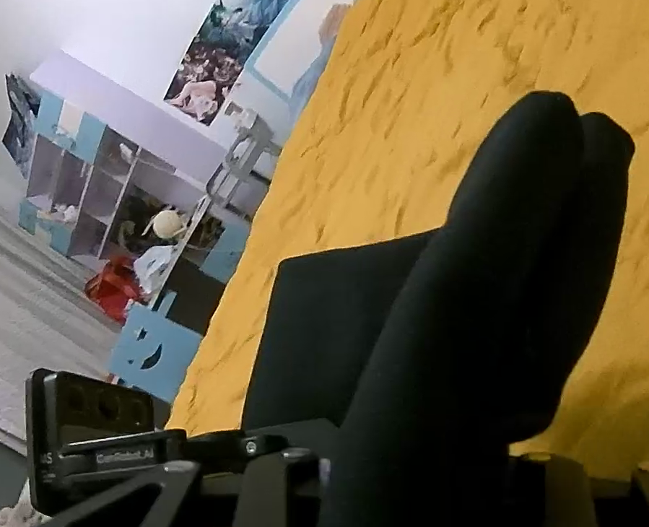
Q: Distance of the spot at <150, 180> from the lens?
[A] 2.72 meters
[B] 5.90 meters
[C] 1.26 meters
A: A
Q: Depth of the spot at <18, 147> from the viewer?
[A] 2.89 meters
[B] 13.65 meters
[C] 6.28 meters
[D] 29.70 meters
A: A
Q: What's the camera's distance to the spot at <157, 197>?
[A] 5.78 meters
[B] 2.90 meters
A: B
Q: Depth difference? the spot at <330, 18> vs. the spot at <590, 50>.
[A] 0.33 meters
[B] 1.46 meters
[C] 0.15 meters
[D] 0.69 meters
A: B
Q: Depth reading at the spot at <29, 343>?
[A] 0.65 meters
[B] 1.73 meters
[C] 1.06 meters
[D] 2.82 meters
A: D
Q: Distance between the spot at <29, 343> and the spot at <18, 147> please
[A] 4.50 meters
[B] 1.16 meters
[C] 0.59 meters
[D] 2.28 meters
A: B
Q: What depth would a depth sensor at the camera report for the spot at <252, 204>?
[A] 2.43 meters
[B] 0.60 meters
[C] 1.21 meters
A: A
